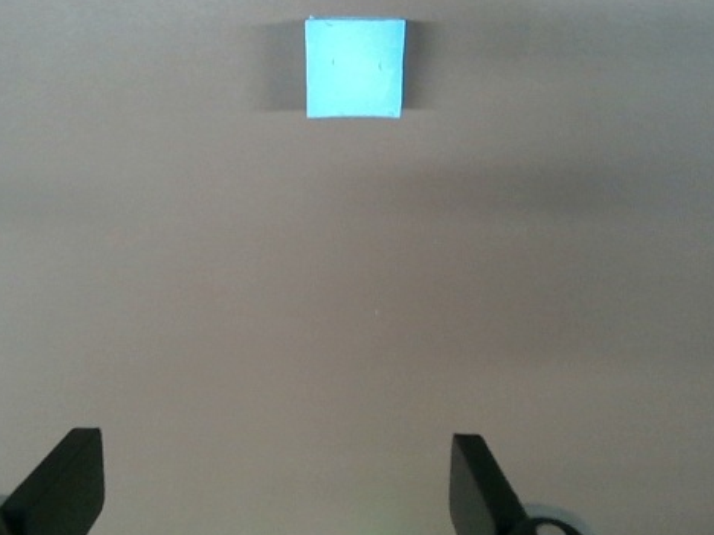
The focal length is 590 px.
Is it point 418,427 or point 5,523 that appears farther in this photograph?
point 418,427

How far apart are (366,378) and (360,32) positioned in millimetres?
299

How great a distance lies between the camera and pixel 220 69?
41.5cm

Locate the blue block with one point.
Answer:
(354,67)

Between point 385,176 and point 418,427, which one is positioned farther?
point 418,427

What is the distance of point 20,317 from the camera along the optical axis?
49.9 cm

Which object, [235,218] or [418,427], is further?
[418,427]

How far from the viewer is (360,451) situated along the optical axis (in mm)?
566

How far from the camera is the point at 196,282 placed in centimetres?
48.7

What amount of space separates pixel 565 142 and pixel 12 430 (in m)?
0.557

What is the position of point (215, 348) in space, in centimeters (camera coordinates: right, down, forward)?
(-12.4, 7.1, 51.5)

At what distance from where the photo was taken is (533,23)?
1.337 feet

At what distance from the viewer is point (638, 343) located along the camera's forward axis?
51.9cm

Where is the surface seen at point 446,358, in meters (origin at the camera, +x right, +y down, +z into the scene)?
(0.076, 0.079, 0.522)

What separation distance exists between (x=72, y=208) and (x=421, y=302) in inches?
11.60

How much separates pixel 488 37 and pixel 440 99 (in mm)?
53

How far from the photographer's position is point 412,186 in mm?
456

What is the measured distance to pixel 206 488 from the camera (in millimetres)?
584
